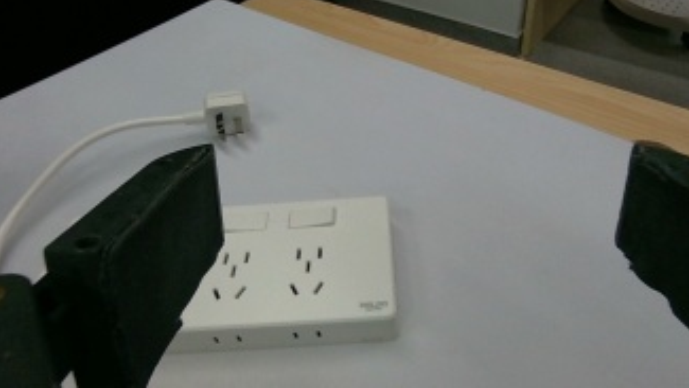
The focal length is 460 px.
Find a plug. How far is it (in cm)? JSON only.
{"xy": [225, 102], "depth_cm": 37.7}
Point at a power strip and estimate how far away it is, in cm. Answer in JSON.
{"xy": [297, 287], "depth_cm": 25.5}
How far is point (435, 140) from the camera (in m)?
0.376
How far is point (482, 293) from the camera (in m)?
0.271
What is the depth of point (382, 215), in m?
0.290
